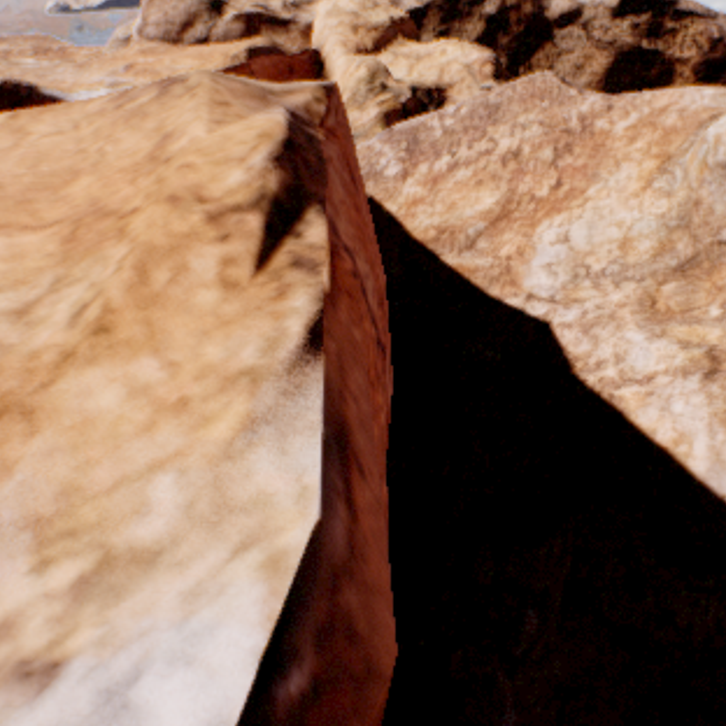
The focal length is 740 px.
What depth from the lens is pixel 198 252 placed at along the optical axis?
5769 millimetres

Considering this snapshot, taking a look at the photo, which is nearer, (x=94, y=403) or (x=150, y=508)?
(x=150, y=508)

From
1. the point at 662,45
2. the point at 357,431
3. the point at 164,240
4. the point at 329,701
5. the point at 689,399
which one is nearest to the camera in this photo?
the point at 329,701

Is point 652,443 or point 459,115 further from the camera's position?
point 459,115

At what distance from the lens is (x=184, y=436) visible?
14.3 feet

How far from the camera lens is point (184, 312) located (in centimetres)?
527

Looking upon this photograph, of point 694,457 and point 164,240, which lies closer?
point 164,240

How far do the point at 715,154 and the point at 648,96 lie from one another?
221 inches

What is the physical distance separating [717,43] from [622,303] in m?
36.7

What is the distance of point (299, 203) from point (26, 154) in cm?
305

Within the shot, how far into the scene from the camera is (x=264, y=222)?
5946 mm

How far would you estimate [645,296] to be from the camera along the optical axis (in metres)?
18.5

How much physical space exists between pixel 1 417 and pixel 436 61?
37.5 m

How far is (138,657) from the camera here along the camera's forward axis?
3194 mm

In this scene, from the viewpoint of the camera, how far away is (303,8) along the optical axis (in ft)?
223

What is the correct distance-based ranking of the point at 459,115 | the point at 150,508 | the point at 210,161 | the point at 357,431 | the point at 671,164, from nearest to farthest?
1. the point at 150,508
2. the point at 357,431
3. the point at 210,161
4. the point at 671,164
5. the point at 459,115

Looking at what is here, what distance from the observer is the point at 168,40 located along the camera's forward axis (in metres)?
52.6

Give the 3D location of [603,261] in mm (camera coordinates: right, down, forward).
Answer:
(6716, -2838, 19869)

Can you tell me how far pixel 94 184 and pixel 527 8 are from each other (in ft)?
157

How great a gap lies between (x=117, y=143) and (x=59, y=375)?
3447 mm

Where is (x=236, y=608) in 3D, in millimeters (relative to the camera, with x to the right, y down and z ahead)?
(-503, 1020, 3250)

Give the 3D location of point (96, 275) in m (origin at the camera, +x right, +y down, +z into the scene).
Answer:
(-1.85, -0.63, 5.76)

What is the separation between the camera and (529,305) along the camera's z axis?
19.8m
